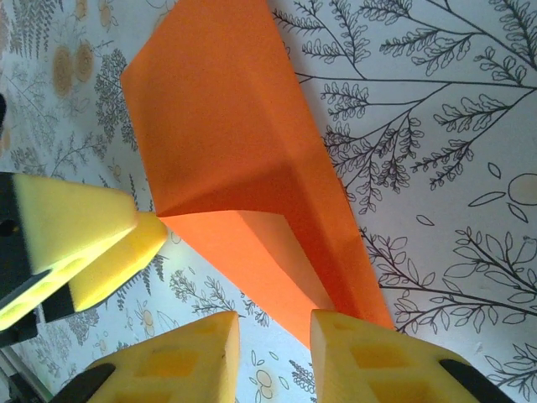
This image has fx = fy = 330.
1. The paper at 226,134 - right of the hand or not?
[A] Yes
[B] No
B
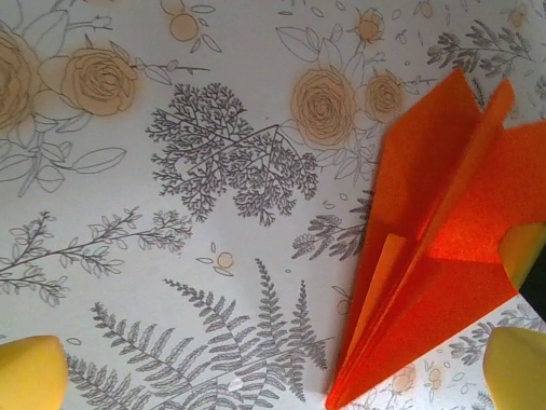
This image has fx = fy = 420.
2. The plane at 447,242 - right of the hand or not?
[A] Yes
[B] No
A
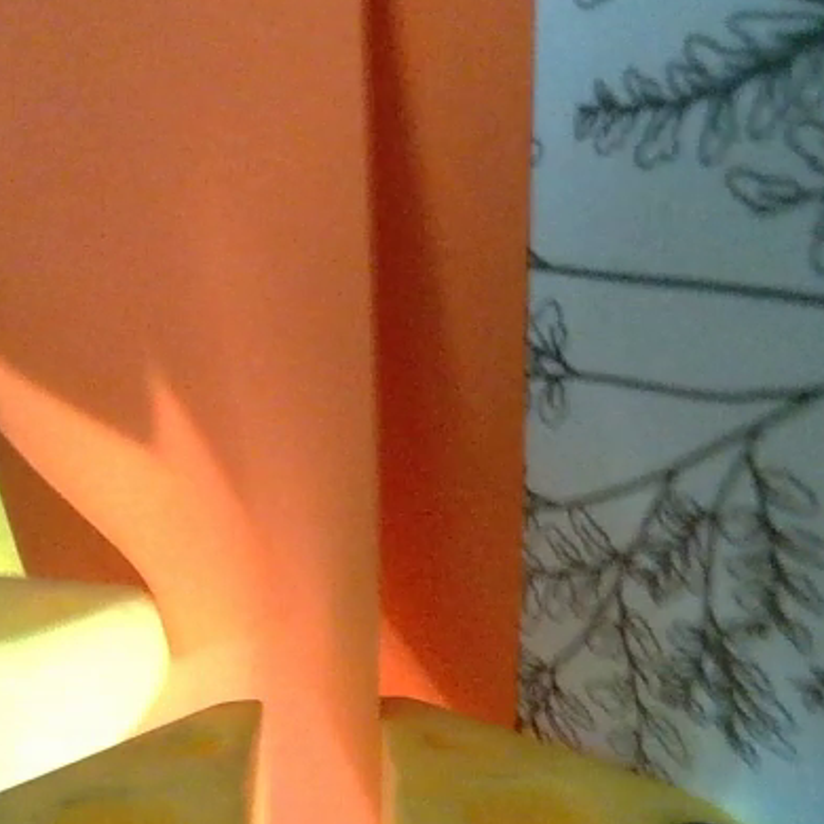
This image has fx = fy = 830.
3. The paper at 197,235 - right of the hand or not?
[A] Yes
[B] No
B
